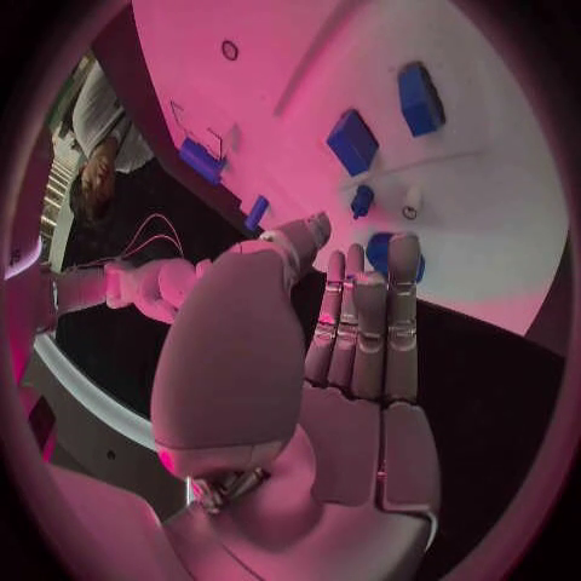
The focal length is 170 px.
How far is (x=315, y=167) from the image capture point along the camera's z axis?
115 millimetres

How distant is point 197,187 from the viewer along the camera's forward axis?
516 millimetres

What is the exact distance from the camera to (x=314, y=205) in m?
0.168

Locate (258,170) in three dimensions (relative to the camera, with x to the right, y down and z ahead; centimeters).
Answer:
(-3.8, -11.0, 16.5)

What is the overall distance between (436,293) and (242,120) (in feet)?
0.801

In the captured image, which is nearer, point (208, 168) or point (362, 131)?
point (362, 131)

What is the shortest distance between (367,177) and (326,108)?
4.5 cm

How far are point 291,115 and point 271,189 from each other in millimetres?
107

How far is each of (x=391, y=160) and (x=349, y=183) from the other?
43mm

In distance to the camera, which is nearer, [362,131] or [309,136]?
[362,131]

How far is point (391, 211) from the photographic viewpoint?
0.345ft

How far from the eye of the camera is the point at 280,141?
0.109 meters

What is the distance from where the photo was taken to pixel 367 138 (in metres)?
0.062

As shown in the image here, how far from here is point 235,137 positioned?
13.0cm

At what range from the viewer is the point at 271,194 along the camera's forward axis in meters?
0.196

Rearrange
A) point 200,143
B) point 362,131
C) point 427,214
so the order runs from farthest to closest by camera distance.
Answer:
point 200,143
point 427,214
point 362,131

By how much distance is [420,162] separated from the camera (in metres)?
0.058

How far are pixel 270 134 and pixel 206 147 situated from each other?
10.8cm

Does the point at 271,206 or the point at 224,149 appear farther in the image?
the point at 271,206

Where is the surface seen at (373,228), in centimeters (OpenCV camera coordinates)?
(7.6, -4.8, 13.9)

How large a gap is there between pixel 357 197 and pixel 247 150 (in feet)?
0.385

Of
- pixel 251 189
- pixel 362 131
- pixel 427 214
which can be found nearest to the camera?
pixel 362 131

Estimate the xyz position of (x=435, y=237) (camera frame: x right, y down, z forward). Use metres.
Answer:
(0.106, -0.032, 0.092)
